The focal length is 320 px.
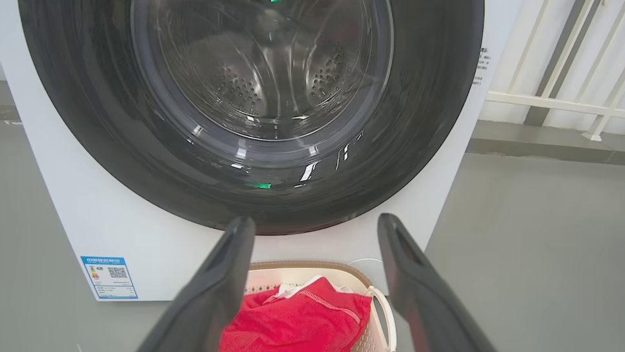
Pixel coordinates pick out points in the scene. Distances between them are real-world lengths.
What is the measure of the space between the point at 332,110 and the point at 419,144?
0.393ft

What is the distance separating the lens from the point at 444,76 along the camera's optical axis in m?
0.35

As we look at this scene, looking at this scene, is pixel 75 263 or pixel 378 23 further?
pixel 75 263

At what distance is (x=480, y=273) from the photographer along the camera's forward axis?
0.69m

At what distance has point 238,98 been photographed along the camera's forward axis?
0.41 m

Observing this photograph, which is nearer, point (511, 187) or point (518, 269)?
point (518, 269)

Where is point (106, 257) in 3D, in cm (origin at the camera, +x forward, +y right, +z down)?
(48.9, -31.4, 12.4)

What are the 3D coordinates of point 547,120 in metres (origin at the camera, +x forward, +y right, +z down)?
(1.458, 1.152, -0.272)

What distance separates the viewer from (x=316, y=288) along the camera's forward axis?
0.45m

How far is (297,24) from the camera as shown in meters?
0.36

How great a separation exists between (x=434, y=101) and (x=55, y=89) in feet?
1.36

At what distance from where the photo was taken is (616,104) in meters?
1.34

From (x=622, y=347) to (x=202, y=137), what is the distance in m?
0.84

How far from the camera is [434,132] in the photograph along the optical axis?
1.263ft

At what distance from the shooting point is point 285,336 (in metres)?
0.42

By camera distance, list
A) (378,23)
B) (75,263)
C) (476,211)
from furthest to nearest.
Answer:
(476,211) > (75,263) > (378,23)

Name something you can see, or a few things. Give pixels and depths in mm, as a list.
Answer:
- washing machine (72,215): 443 mm
- basket (380,332): 445 mm

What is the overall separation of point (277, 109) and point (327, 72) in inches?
3.25
